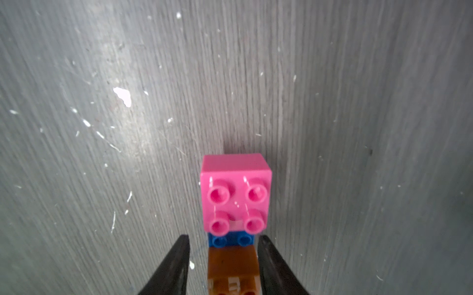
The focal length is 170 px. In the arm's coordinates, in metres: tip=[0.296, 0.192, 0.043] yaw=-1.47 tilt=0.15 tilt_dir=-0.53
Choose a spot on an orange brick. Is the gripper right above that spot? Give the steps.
Orange brick: at (231, 268)
Going straight down, the gripper lands at: (230, 240)
Gap right in the picture ≈ -0.001 m
Gap up in the picture ≈ -0.008 m
Picture right, in the arm's axes = (cos(yaw), sin(yaw)) = (cos(-1.47), sin(-1.47)) = (0.101, -0.995)
Picture up, in the arm's axes = (-sin(yaw), cos(yaw)) = (0.995, 0.101)
Move = gap right × picture right + gap up × picture up = -0.001 × (0.101, -0.995) + (-0.008) × (0.995, 0.101) = (-0.008, 0.000) m
Target = tip + move = (0.296, 0.192) + (-0.008, 0.000) = (0.288, 0.192) m
Distance to move = √((-0.008)² + 0.000²) = 0.008 m
Lined up (within 0.02 m)? 0.008 < 0.02, so yes
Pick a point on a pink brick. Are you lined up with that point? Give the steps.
Pink brick: at (235, 194)
Going straight down, the gripper lands at: (230, 240)
Gap right in the picture ≈ 0.001 m
Gap up in the picture ≈ 0.037 m
Picture right, in the arm's axes = (cos(yaw), sin(yaw)) = (cos(-1.47), sin(-1.47)) = (0.101, -0.995)
Picture up, in the arm's axes = (-sin(yaw), cos(yaw)) = (0.995, 0.101)
Move = gap right × picture right + gap up × picture up = 0.001 × (0.101, -0.995) + 0.037 × (0.995, 0.101) = (0.037, 0.003) m
Target = tip + move = (0.296, 0.192) + (0.037, 0.003) = (0.333, 0.195) m
Distance to move = √(0.037² + 0.003²) = 0.037 m
Lined up (within 0.02 m)? 0.037 ≥ 0.02, so no
